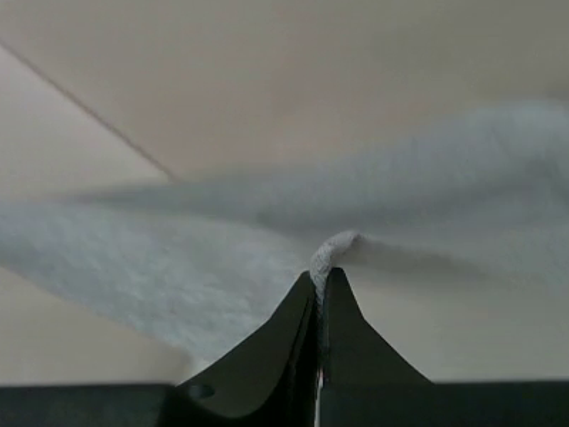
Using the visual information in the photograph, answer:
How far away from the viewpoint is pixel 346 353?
0.296 feet

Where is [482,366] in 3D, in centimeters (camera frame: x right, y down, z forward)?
(22.7, 17.6, 62.1)

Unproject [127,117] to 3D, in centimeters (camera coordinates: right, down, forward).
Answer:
(-24.9, -15.4, 92.4)

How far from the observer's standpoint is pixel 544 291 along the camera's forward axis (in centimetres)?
62.0

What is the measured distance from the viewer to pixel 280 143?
0.837 m

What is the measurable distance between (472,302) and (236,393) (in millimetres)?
654

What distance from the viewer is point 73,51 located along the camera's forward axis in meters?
0.813

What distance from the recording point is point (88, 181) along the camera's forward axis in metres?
0.950

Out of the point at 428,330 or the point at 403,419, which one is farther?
the point at 428,330

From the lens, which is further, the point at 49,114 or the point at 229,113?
the point at 49,114

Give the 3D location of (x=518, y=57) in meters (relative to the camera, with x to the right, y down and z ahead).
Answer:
(0.238, -0.159, 0.547)

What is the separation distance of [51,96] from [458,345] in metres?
0.719

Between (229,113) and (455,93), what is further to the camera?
(229,113)

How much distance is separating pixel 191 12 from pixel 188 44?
0.059m

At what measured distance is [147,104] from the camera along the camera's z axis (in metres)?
0.872

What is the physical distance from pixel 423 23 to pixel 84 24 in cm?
44.9

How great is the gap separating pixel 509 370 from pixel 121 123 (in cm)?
70.3

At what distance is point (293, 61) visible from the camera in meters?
0.671

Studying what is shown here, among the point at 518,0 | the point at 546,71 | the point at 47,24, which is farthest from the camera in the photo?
the point at 47,24

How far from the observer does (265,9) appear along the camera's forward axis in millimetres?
613

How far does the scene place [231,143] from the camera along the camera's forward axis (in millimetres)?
886

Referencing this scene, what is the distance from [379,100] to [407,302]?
0.271 m

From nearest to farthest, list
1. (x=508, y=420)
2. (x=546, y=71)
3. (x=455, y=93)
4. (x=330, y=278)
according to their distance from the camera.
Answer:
(x=508, y=420)
(x=330, y=278)
(x=546, y=71)
(x=455, y=93)
